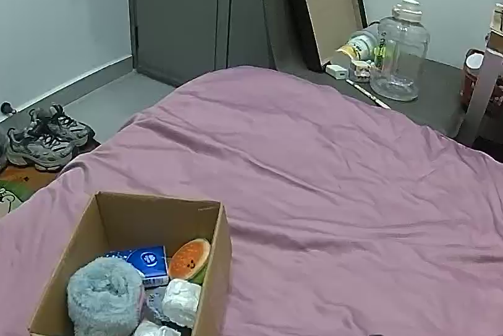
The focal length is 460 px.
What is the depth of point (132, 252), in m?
0.54
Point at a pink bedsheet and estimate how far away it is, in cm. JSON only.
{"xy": [365, 223], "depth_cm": 60.7}
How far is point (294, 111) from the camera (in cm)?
80.3
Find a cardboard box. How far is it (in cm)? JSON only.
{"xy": [115, 221], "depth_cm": 53.6}
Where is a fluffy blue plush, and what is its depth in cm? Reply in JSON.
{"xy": [104, 291], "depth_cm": 44.6}
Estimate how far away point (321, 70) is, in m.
1.02
